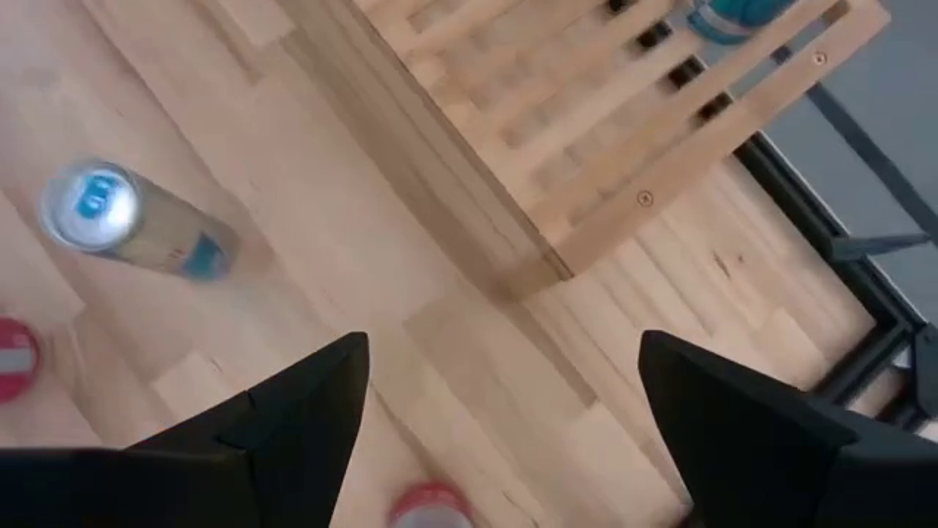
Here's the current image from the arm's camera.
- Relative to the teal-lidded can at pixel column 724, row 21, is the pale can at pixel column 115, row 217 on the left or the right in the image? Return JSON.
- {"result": "left"}
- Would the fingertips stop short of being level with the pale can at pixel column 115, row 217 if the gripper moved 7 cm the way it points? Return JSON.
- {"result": true}
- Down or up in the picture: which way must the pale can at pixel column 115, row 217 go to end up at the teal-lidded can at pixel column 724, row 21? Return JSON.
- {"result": "up"}
